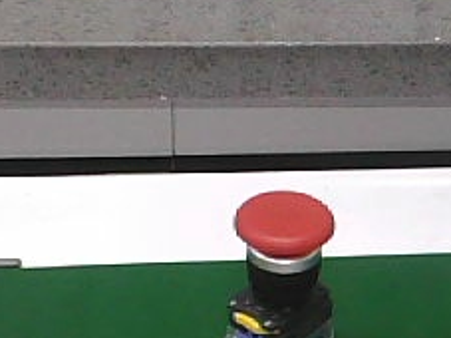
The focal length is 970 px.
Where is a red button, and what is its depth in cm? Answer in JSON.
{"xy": [285, 225], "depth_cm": 35.6}
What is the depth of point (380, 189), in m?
0.653
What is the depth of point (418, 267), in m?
0.468
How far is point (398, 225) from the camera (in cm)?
62.0
